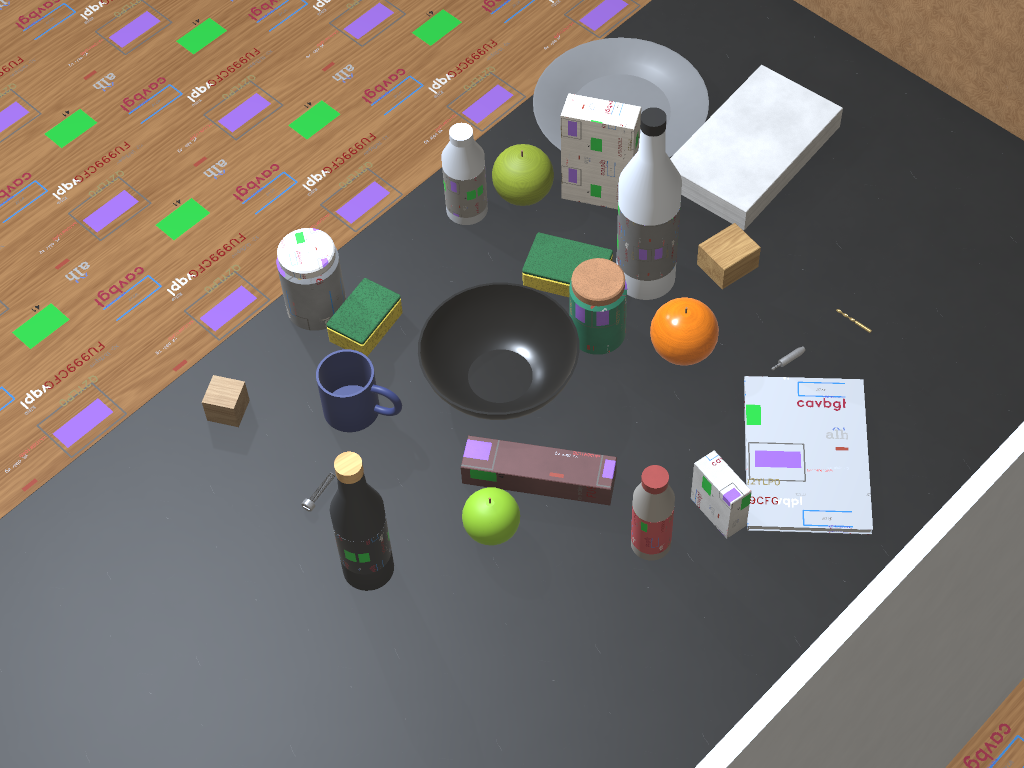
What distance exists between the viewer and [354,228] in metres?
3.372

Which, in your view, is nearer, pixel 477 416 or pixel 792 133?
pixel 477 416

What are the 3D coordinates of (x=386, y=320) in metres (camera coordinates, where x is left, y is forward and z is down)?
(0.157, 2.322, -0.080)

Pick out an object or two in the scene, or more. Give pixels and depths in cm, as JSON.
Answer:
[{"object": "jar", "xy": [598, 305], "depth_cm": 222.6}, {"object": "sponge", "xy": [364, 317], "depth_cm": 230.9}]

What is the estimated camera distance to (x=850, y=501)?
2.171m

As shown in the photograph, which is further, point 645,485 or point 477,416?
point 477,416

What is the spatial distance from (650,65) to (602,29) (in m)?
1.093

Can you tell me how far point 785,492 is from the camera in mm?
2180

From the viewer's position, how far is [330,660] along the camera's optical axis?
2.088 m

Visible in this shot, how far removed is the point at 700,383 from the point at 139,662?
751mm

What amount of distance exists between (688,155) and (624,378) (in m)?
0.343

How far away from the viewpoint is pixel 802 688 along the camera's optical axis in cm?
166.5

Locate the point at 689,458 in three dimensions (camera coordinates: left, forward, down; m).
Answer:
(-0.213, 2.224, 0.090)

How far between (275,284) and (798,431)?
134.4cm

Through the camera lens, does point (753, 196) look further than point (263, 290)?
No

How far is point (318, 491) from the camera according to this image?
220.0 cm

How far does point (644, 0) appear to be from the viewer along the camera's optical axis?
367.7cm

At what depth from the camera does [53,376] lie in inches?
126.26
